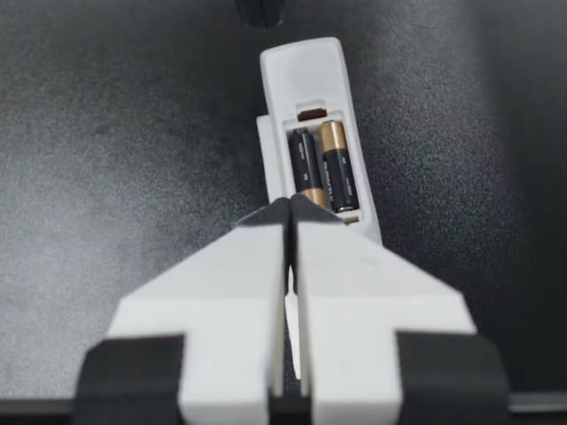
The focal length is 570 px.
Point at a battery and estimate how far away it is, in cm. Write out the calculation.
Pixel: (337, 168)
Opposite edges: (324, 168), (350, 163)
Apparent size = sqrt((350 - 324)^2 + (168 - 163)^2) = 26 px
Physical size: about 1.4 cm
Distance from the camera = focal length * physical size / apparent size = 570 * 1.4 / 26 = 30.7 cm
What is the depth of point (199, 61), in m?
0.342
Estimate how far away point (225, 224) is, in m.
0.309
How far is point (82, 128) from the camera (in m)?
0.337
